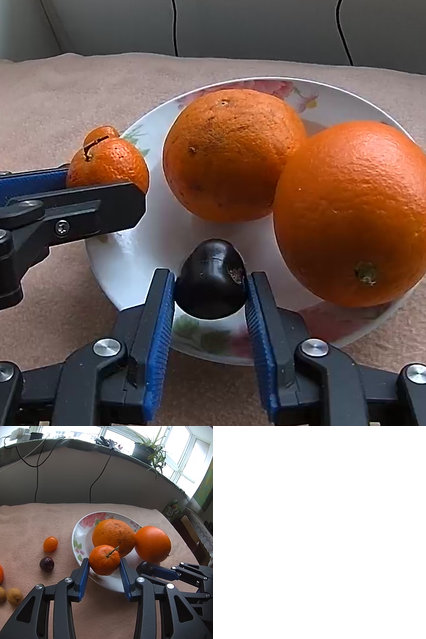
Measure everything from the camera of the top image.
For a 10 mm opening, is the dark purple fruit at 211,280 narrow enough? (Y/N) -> N
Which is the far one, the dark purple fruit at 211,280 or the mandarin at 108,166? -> Looks like the mandarin.
